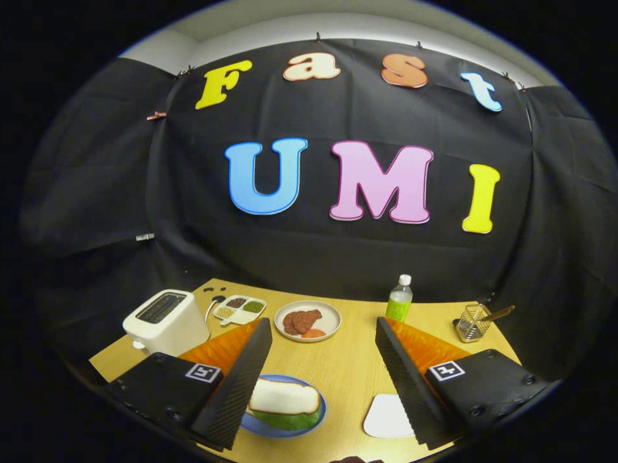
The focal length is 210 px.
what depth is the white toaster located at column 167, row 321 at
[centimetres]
around 32.7 cm
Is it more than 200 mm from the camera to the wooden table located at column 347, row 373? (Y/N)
Y
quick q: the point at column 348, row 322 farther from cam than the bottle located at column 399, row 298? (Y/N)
Y
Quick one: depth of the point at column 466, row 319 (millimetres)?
around 443 mm
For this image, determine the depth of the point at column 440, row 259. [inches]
around 26.6 in
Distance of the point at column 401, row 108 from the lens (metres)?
around 0.592 m
